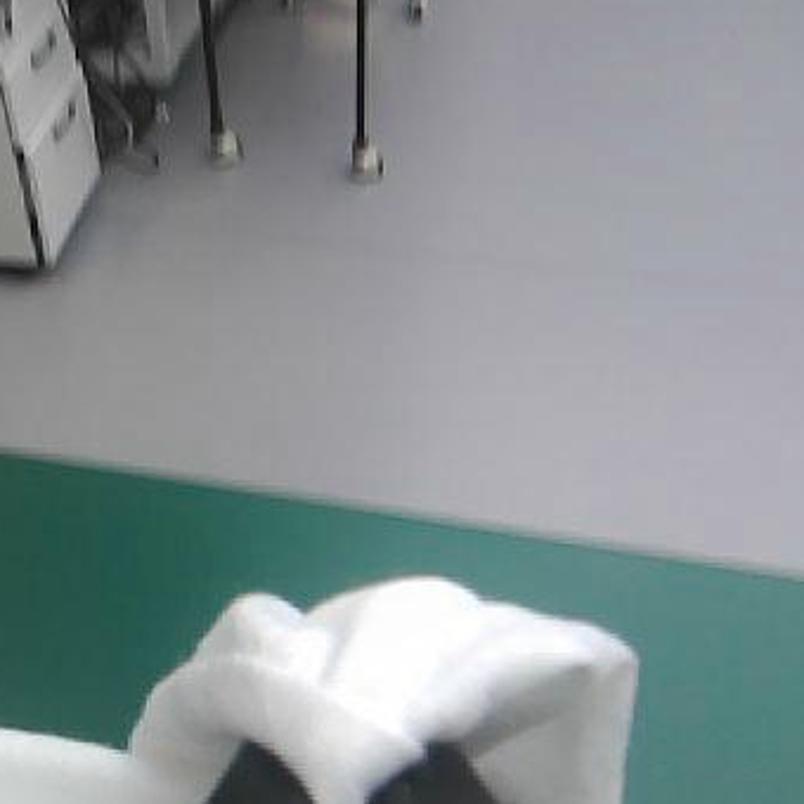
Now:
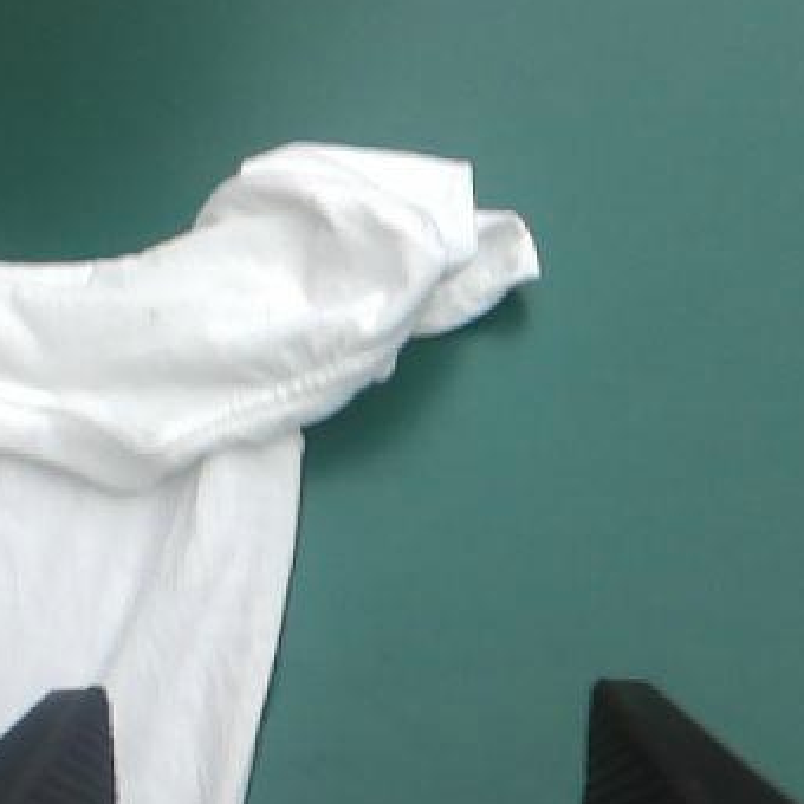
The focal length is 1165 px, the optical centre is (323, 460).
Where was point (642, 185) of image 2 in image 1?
[655, 799]
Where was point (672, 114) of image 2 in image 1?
[677, 750]
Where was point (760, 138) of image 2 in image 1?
[738, 776]
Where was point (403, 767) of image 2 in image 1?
out of view
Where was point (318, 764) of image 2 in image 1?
out of view
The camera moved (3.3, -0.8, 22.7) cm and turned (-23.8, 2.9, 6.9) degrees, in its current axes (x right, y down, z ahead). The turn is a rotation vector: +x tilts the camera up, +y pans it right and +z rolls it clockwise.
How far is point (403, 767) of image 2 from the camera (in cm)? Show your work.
Same point in image 1: out of view, so can't triangulate
Depth by eye ≈ 35.6 cm
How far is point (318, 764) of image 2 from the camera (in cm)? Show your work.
Same point in image 1: out of view, so can't triangulate
Depth by eye ≈ 35.7 cm
